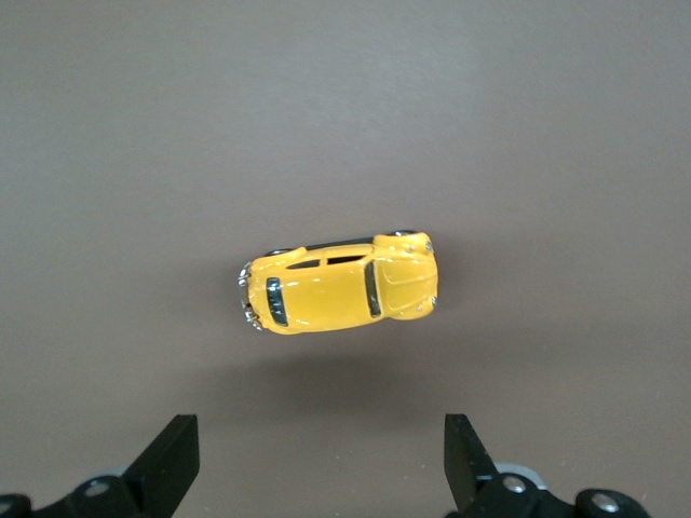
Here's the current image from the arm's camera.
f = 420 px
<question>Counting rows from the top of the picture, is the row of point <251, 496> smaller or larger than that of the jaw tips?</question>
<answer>The row number is larger for point <251, 496>.</answer>
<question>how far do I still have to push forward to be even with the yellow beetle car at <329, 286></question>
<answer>The along-axis distance from the fingertips to the yellow beetle car at <329, 286> works out to 5.0cm.</answer>
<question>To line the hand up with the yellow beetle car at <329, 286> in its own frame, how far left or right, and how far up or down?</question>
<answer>The in-plane displacement from the gripper axis to the yellow beetle car at <329, 286> amounts to 0.1cm to the right and 4.7cm up.</answer>
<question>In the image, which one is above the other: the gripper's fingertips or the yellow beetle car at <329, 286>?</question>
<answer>The yellow beetle car at <329, 286> appears above the gripper's fingertips in the image.</answer>
